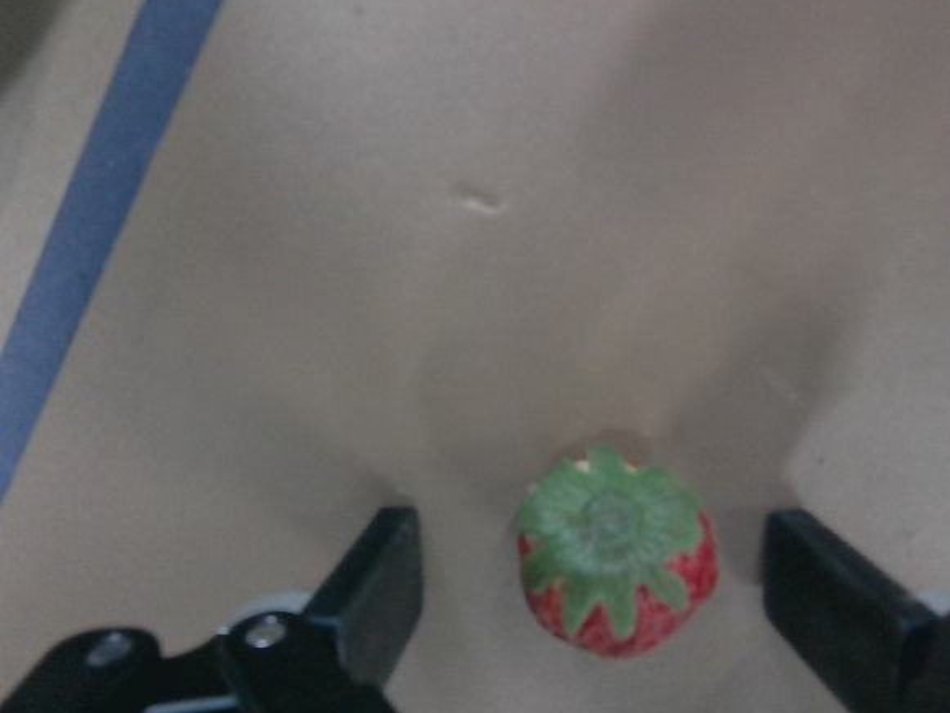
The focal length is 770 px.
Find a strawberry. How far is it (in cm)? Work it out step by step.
Location: (615, 543)
Edge pixels: (540, 481), (683, 623)
Size in the image = √((683 - 540)² + (623 - 481)²) = 202 px
Physical size ≈ 3.3 cm
Distance = focal length · physical size / size in the image = 770 · 3.3 / 202 = 12.6 cm
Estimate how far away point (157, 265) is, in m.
0.12
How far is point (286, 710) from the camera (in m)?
0.09
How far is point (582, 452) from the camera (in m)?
0.13
